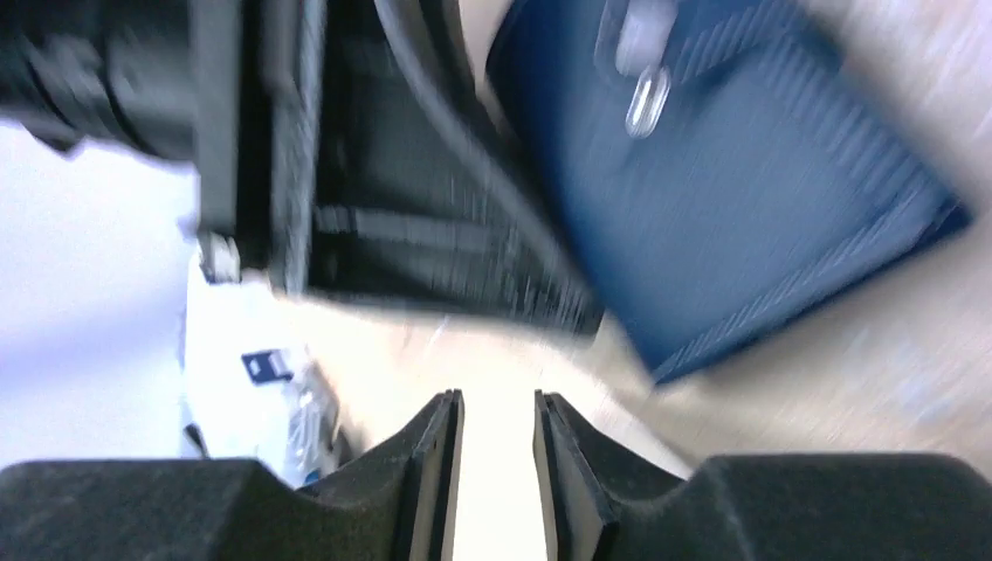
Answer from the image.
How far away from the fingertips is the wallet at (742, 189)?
3.4in.

